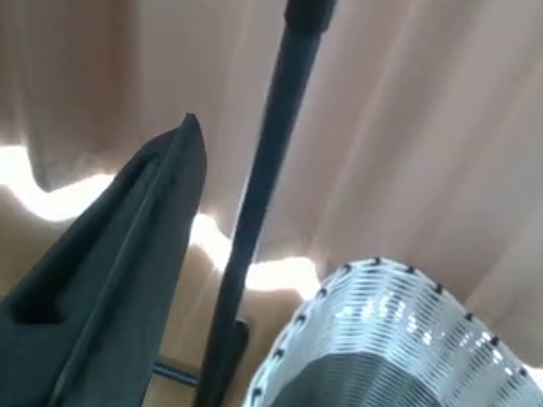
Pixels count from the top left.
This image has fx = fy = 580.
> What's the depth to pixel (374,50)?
58.9 cm
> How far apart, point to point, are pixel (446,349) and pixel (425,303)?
5.0 cm
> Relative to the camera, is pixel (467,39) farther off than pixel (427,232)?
nope
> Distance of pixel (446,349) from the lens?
50.9 cm
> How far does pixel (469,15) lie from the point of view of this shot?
53.1 cm
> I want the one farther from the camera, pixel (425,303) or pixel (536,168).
pixel (536,168)
